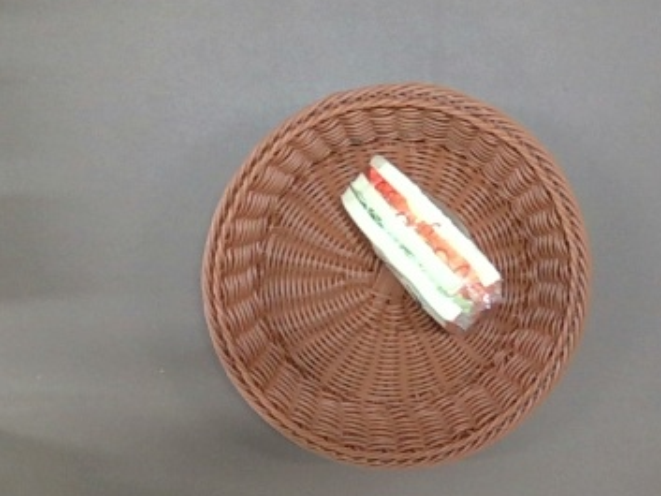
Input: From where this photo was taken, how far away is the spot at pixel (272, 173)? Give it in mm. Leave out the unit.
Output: 559
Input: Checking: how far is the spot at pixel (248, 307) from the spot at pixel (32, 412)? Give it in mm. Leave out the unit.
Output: 213
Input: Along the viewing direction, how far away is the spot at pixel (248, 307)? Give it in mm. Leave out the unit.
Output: 582
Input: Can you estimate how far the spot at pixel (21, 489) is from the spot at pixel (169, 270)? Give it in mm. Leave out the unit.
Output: 236
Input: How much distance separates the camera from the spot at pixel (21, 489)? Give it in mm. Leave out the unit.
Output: 620
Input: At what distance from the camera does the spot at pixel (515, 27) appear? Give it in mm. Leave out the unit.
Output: 588
